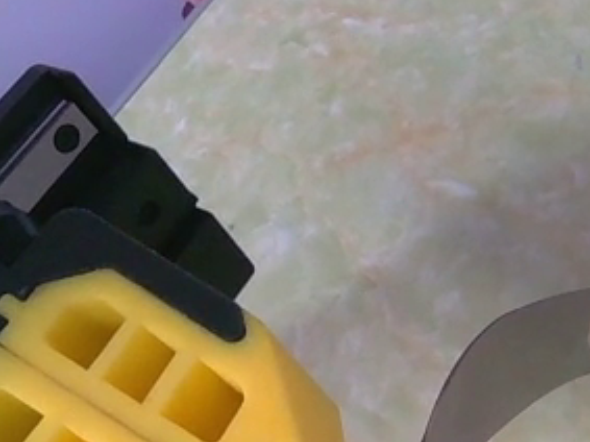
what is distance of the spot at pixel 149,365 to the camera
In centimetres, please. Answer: The depth is 13.0 centimetres.
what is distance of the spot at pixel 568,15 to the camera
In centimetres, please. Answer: The depth is 41.1 centimetres.
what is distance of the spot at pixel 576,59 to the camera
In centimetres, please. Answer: The depth is 39.5 centimetres.
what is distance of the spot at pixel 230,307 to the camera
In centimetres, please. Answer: The depth is 12.9 centimetres.
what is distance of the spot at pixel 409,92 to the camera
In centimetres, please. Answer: The depth is 45.4 centimetres.
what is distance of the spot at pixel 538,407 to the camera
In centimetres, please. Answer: The depth is 32.1 centimetres.
